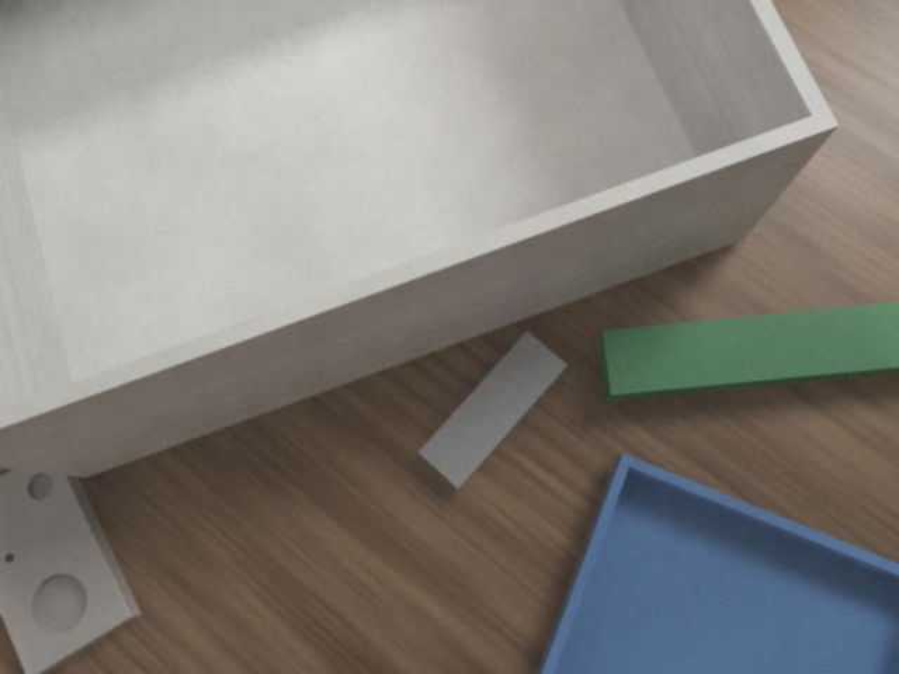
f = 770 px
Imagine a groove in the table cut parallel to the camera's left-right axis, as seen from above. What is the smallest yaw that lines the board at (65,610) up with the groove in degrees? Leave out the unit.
59

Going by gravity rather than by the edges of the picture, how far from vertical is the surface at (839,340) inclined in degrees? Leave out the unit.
90

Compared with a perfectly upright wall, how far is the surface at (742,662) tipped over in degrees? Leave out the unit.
90

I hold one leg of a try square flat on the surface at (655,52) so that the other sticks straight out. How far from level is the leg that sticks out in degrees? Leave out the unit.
1

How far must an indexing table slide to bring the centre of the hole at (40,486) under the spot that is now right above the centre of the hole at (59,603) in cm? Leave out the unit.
5

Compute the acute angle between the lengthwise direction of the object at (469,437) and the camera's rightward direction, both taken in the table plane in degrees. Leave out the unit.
48

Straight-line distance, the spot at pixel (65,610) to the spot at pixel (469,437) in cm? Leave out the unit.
19

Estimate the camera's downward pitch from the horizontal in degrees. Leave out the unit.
76

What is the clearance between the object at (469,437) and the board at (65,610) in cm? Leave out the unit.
14

